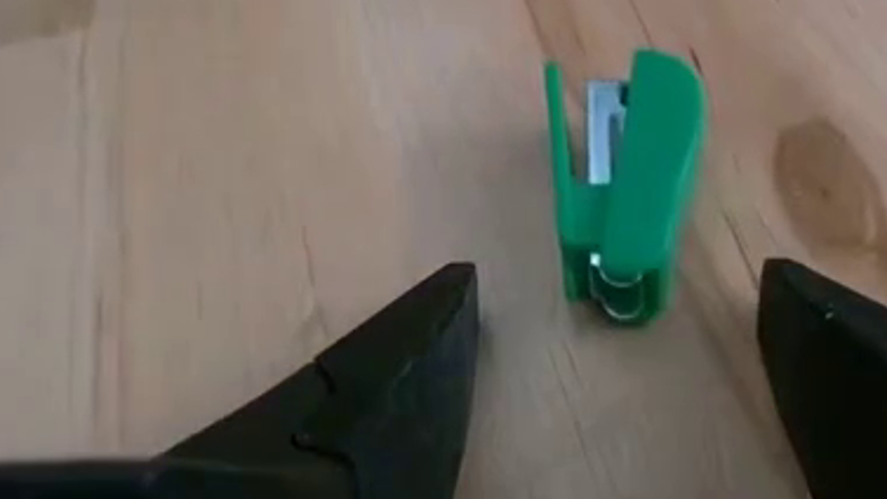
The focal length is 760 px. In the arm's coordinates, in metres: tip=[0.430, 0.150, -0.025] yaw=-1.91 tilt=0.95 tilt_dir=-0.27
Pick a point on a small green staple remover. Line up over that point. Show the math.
Small green staple remover: at (627, 189)
Spot straight below the gripper: (631, 293)
Offset right in the picture ~ 0.000 m
Offset up in the picture ~ 0.009 m
Picture right, in the arm's axes = (cos(yaw), sin(yaw)) = (cos(-1.91), sin(-1.91)) = (-0.333, -0.943)
Picture up, in the arm's axes = (-sin(yaw), cos(yaw)) = (0.943, -0.333)
Move = offset right * picture right + offset up * picture up = 0.000 * (-0.333, -0.943) + 0.009 * (0.943, -0.333) = (0.008, -0.003) m
New position = tip + move = (0.430, 0.150) + (0.008, -0.003) = (0.438, 0.147) m
Distance to move = sqrt(0.008**2 + (-0.003)**2) = 0.009 m
Lined up already (within 0.02 m)? 0.009 < 0.02, so yes
